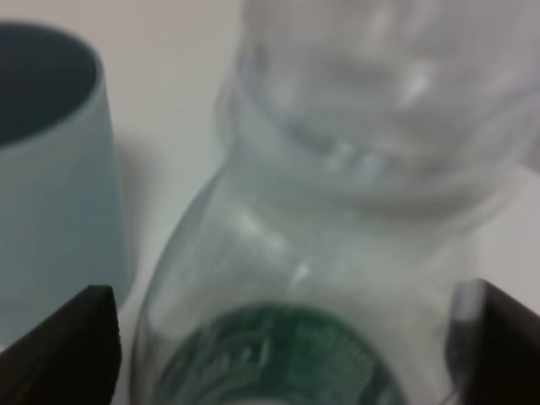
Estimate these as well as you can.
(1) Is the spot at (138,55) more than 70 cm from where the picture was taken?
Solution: nope
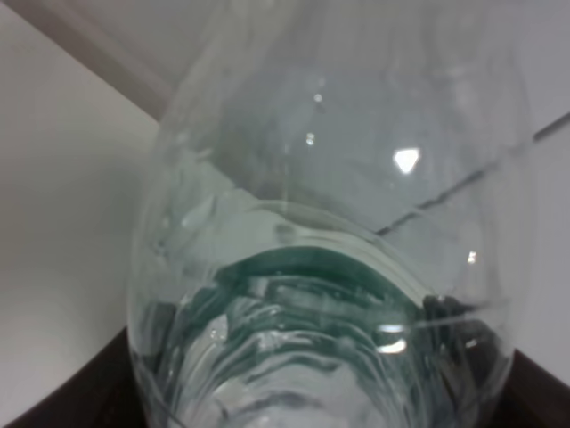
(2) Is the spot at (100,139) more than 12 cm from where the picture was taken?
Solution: yep
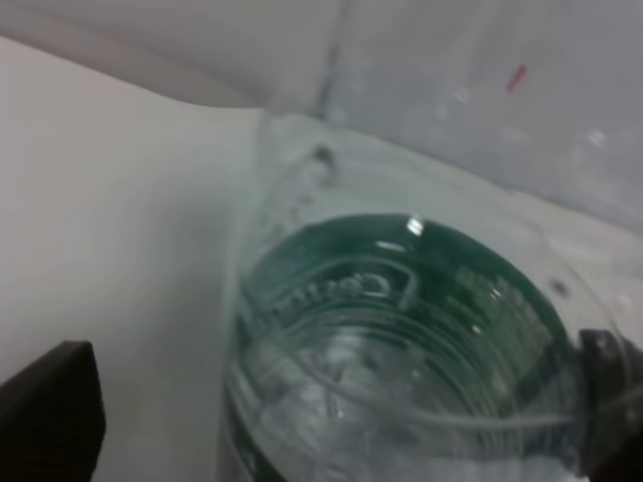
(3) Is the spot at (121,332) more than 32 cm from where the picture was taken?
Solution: nope
